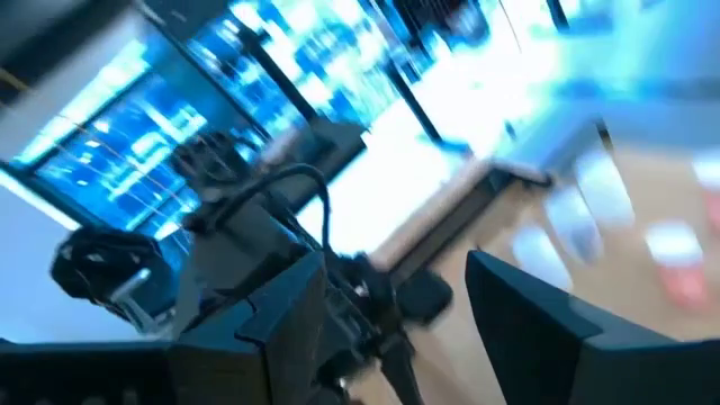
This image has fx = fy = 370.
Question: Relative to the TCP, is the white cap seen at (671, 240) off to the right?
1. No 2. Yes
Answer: 2.

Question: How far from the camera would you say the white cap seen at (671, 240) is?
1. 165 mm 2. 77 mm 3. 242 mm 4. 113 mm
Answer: 3.

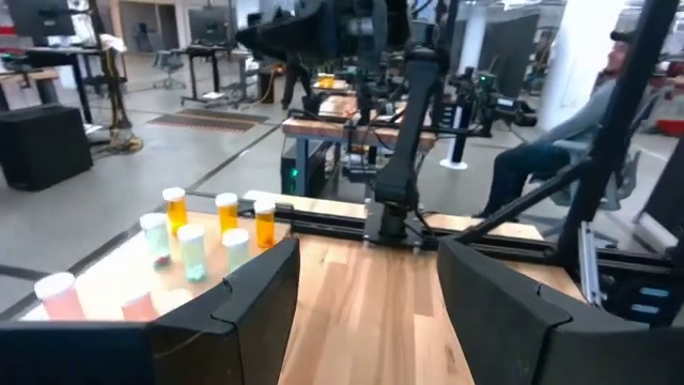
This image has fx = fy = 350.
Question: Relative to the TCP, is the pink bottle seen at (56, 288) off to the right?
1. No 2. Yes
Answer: 1.

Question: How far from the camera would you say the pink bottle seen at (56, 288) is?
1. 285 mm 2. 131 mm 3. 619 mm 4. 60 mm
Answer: 1.

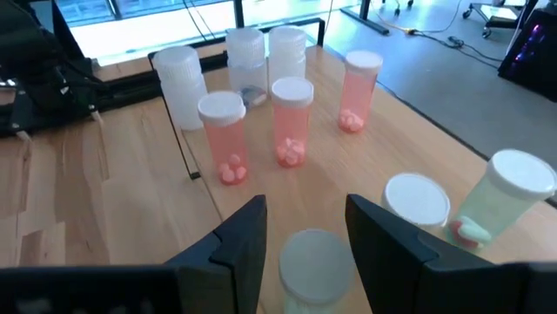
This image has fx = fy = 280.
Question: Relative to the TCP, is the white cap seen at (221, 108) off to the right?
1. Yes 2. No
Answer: 2.

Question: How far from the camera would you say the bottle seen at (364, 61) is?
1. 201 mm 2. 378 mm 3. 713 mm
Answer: 1.

